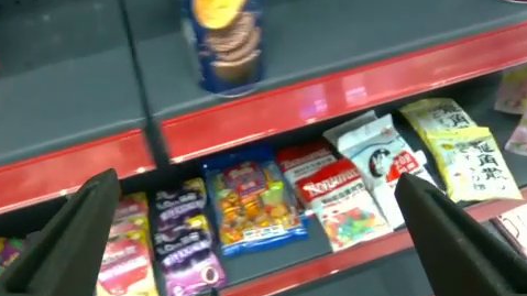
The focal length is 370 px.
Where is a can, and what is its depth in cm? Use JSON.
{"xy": [222, 18], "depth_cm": 27.3}
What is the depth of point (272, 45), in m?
0.370
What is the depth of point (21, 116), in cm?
35.8
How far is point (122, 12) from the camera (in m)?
0.465
